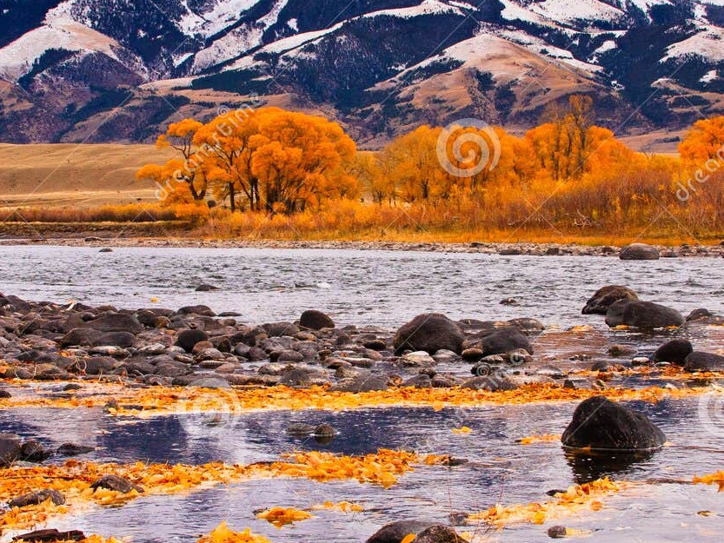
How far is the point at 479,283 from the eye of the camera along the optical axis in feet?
151

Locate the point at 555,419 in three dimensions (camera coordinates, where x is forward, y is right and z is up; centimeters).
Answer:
(1611, 260, -198)

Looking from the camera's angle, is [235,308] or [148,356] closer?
[148,356]

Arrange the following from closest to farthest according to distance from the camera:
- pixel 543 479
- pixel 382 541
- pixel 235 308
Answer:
pixel 382 541
pixel 543 479
pixel 235 308

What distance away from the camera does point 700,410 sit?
54.7ft

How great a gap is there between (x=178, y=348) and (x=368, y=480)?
39.9 ft

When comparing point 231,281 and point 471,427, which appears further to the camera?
point 231,281

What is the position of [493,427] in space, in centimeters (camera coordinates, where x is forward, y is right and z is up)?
(1553, 170, -203)

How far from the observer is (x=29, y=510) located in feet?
35.8

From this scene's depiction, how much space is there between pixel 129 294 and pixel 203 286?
4.19 metres

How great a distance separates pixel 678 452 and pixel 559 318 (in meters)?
18.0

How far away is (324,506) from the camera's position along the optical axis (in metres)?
11.3

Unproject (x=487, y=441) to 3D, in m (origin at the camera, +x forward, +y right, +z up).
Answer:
(14.55, 1.52, -2.07)

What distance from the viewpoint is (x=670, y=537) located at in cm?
1007

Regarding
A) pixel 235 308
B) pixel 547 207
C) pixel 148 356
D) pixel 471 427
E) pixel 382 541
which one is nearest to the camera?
pixel 382 541

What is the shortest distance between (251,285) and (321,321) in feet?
67.1

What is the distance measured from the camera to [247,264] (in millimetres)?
64730

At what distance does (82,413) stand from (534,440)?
6.55 m

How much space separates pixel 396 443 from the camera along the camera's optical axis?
1445 cm

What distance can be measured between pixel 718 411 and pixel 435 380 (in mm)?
4791

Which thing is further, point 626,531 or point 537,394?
point 537,394

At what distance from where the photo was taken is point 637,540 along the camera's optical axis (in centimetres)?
996

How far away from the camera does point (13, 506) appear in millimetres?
11080
